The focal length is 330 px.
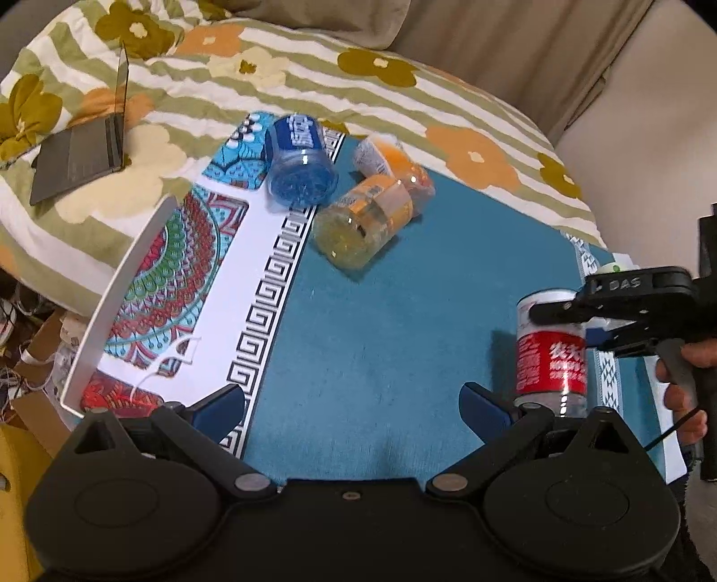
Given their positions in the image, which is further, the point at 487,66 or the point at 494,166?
the point at 487,66

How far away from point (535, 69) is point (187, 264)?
158.4 centimetres

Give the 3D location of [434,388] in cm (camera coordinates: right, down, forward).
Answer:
(7.1, 6.8, 28.1)

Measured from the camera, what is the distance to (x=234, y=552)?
41 millimetres

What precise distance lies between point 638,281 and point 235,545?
23.9 cm

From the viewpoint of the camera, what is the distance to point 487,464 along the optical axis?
0.217 feet

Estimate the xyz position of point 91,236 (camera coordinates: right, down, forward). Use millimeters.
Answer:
(-443, -126, 430)

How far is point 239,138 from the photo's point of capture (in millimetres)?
341

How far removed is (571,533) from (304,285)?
0.268 m

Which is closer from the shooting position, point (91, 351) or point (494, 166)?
point (91, 351)

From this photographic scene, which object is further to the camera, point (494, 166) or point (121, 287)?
point (494, 166)

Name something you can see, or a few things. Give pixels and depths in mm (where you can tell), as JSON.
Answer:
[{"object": "yellow cup", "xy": [365, 221], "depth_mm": 263}, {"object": "laptop", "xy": [85, 148]}, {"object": "orange cup", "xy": [395, 165], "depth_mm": 310}, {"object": "blue cup", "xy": [301, 163], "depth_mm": 275}]

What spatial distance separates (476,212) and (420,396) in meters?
0.258

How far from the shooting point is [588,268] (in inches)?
17.34

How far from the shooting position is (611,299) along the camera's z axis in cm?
16.6

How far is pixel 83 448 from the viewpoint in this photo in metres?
0.064

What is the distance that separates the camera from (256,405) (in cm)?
23.4

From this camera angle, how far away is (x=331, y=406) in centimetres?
25.0
